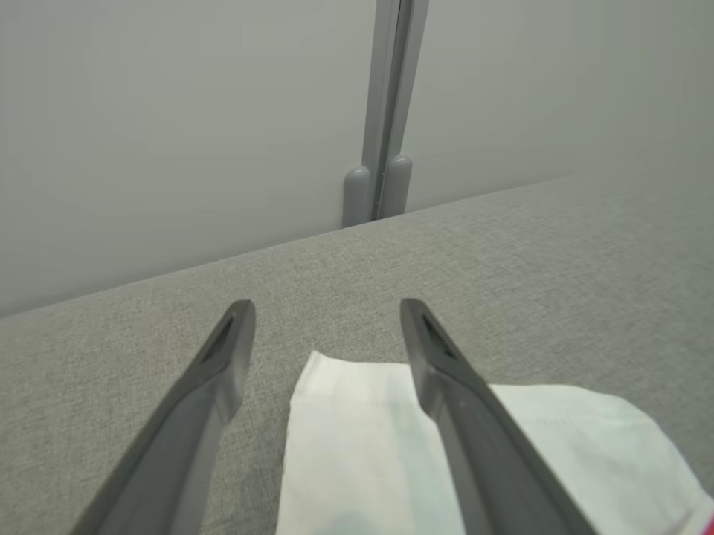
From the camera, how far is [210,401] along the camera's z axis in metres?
0.072

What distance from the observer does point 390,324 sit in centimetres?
18.5

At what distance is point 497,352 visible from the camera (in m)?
0.176

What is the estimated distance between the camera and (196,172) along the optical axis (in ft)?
1.423

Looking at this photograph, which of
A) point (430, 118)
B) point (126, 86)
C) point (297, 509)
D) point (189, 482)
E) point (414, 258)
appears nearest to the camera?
point (189, 482)

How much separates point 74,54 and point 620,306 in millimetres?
460

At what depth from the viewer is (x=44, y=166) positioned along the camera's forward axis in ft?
1.150

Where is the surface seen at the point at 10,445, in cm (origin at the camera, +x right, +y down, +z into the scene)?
(-13.5, 6.9, 12.6)

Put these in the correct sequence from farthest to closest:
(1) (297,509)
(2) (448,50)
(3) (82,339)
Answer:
(2) (448,50) → (3) (82,339) → (1) (297,509)

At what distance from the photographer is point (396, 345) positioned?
0.174 metres

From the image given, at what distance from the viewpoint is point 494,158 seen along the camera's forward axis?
23.78 inches

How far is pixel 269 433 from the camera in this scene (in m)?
0.138

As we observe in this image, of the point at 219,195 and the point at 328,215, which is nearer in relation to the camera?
the point at 219,195

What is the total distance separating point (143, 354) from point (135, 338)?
0.042 feet

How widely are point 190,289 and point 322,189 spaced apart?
1.190ft

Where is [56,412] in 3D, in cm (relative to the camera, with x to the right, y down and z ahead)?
(-12.4, 6.0, 13.7)

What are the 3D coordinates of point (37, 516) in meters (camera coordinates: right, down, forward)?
(-0.109, 0.086, 0.109)

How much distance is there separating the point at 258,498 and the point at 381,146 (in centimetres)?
49.9

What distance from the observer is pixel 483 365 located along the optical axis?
17.0cm

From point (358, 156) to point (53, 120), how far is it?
0.356 metres

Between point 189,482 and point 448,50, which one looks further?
point 448,50

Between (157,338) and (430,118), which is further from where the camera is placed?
(430,118)

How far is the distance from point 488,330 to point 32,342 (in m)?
0.227
